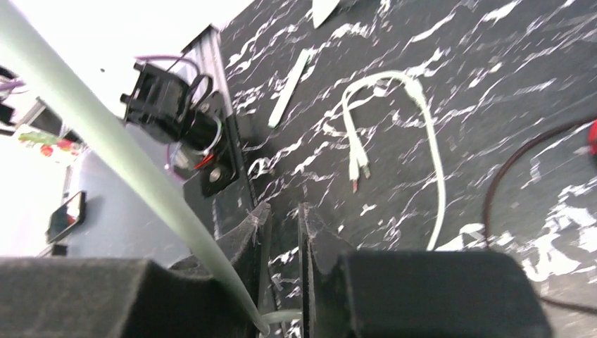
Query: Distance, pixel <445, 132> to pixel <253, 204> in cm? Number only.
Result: 24.5
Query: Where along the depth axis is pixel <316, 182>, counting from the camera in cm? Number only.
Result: 36.0
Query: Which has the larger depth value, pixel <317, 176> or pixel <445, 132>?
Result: pixel <317, 176>
